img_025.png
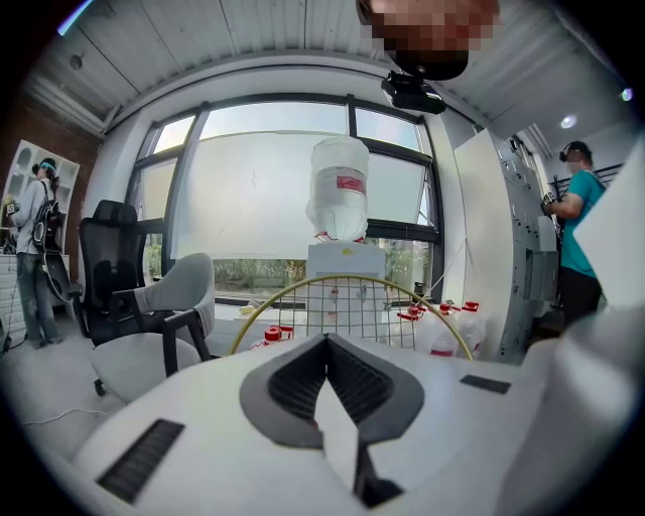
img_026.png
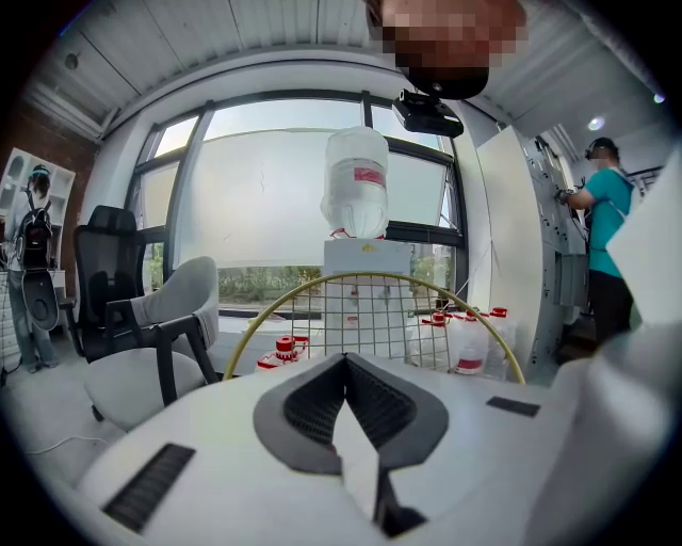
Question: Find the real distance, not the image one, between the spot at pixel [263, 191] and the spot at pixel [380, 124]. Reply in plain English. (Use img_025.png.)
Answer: Close to 4.8 feet.

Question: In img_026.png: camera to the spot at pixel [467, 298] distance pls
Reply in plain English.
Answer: The spot at pixel [467, 298] sits about 4.0 feet away.

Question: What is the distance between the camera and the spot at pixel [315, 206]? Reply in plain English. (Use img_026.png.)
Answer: Estimated at 3.8 feet.

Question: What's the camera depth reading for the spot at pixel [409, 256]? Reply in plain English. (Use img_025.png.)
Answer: Maybe 4.6 feet.

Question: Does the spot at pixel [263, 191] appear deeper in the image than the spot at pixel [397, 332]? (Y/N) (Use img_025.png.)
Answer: Y.

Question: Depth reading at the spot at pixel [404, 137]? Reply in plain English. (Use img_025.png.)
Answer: It's about 4.3 feet away.

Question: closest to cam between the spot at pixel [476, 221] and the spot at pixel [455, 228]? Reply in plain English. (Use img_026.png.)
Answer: The spot at pixel [476, 221].

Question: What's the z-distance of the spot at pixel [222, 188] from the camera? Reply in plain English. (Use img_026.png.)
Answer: Maybe 3.5 feet.

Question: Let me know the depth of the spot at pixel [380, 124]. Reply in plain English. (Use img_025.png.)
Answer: 4.2 feet, roughly.

